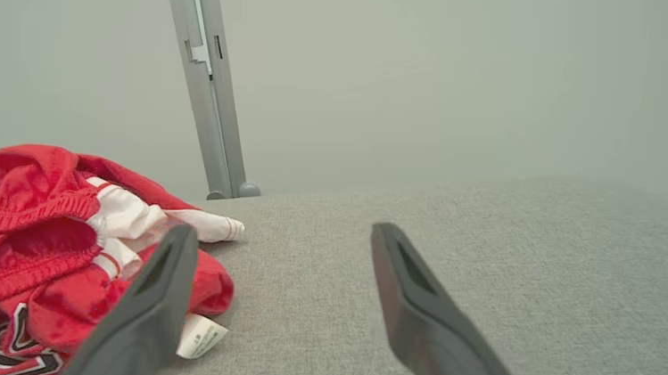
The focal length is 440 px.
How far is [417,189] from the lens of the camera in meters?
0.479

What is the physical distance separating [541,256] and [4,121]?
0.828 metres

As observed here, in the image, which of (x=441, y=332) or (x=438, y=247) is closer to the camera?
(x=441, y=332)

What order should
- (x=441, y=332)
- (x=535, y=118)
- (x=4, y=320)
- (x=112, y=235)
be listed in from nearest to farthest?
(x=441, y=332) < (x=4, y=320) < (x=112, y=235) < (x=535, y=118)

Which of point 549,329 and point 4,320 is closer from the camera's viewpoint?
point 4,320

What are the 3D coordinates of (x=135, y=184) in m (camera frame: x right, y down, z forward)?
(-0.151, -0.002, 0.317)

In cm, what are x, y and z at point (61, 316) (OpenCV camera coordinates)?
(-14.7, 7.1, 21.8)

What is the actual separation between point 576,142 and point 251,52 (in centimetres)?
57.0

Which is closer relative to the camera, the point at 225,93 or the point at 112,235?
the point at 112,235

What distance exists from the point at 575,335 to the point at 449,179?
55.7 cm

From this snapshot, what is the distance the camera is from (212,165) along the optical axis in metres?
0.771

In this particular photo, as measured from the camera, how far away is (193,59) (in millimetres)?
692

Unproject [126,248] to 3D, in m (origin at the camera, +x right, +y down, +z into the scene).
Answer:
(-0.128, 0.038, 0.257)

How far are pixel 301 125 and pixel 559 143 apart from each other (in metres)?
0.441

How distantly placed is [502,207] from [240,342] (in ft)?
0.921

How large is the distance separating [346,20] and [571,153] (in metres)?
0.453

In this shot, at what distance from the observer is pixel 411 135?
787mm

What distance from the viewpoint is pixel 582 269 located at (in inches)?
13.45

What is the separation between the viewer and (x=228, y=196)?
2.631 ft

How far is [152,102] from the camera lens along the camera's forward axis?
2.337 ft

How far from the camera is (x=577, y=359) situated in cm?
26.5

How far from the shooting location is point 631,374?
0.256 meters

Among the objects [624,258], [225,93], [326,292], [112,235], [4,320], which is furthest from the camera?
[225,93]
